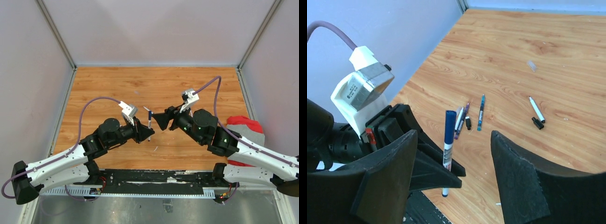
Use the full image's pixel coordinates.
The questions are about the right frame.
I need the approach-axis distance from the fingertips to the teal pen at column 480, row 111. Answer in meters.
0.258 meters.
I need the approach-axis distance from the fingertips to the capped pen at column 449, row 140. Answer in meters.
0.024 meters.
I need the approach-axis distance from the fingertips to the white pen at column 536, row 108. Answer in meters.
0.223 meters.
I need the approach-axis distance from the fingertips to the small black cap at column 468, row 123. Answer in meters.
0.229 meters.
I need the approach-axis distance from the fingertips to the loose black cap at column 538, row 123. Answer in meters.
0.180 meters.
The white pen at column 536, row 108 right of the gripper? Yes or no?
Yes.
